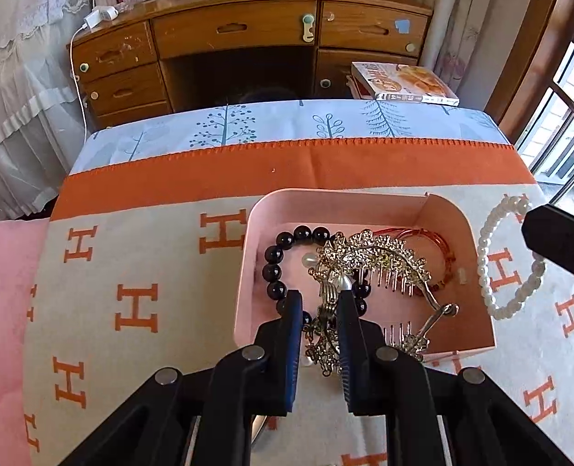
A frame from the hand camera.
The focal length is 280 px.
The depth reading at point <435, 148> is 0.308 m.
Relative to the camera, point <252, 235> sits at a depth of 0.211 m.
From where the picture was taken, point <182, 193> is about 0.281 m away.
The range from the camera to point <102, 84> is 0.730 m.
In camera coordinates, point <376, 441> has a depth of 0.159 m.
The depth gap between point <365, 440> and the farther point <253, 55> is 0.653 m.
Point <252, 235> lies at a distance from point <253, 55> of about 0.853 m.
